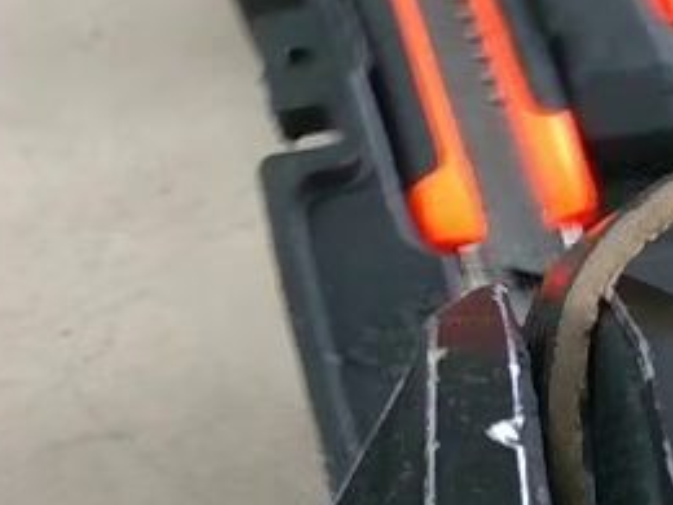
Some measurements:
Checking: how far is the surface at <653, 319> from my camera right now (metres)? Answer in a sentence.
The z-distance from the camera to the surface at <653, 319> is 0.078 metres.
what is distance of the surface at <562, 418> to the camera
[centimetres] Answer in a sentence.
Measured from the camera, the surface at <562, 418> is 8.1 centimetres away.
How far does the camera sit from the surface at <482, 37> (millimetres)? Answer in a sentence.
The distance from the camera to the surface at <482, 37> is 173 millimetres.
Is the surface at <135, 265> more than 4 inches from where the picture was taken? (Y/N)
Y.
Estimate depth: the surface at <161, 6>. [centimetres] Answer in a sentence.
The distance from the camera to the surface at <161, 6> is 19.9 centimetres.
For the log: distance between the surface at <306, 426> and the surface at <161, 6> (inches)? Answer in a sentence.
The distance separating the surface at <306, 426> and the surface at <161, 6> is roughly 3.5 inches.
